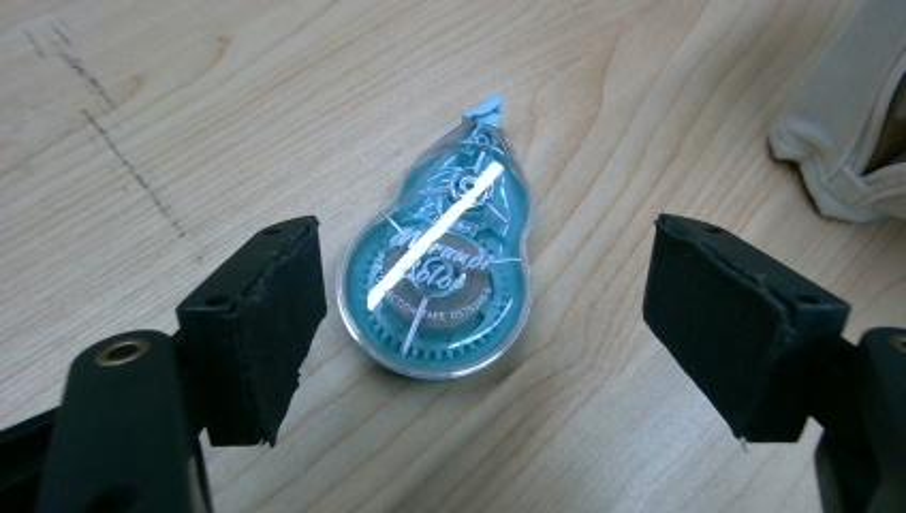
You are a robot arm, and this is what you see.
**Question:** Teleop here, how wide is the teal teardrop-shaped plastic correction tape so I can set the jaws in mm? Leave out the unit.
**Answer:** 46

**Question:** Need depth of the teal teardrop-shaped plastic correction tape from the camera. (in mm) Leave out the unit.
**Answer:** 116

**Question:** Guess the length of the teal teardrop-shaped plastic correction tape. (in mm) Leave out the unit.
**Answer:** 66

